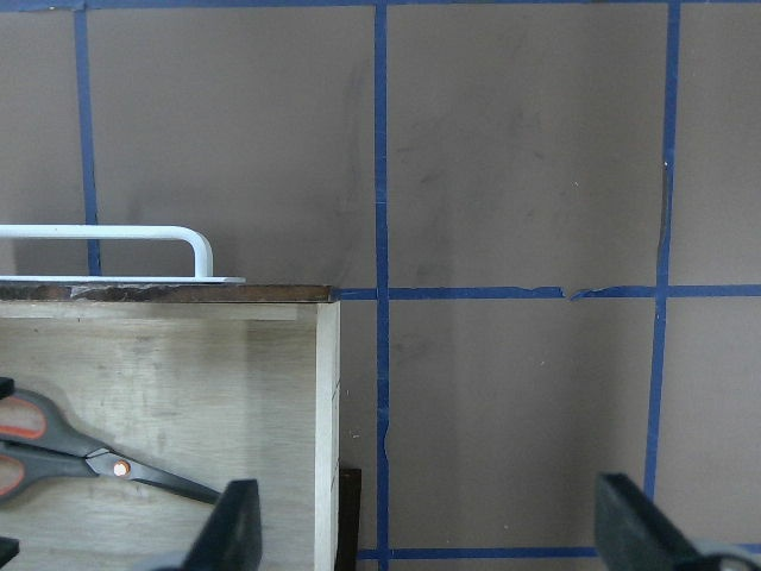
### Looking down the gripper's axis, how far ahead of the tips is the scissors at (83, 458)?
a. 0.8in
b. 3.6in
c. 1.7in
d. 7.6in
d

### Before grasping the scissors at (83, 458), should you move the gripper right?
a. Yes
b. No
b

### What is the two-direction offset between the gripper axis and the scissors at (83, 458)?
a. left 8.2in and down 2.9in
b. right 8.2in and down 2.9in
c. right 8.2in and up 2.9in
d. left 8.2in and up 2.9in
a

